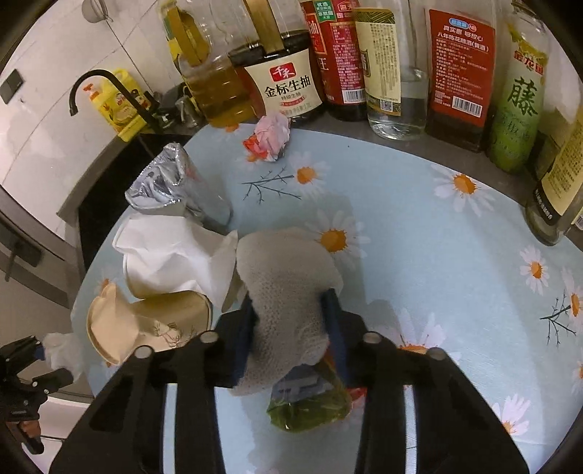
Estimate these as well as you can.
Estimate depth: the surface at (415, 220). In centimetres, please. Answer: 15.0 cm
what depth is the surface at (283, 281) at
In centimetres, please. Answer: 10.1 cm
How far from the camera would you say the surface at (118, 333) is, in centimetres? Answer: 9.1 cm
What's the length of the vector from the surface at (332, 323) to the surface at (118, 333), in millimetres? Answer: 115 mm
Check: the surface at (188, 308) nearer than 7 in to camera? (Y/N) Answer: Y
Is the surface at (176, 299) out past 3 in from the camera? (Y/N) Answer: Y
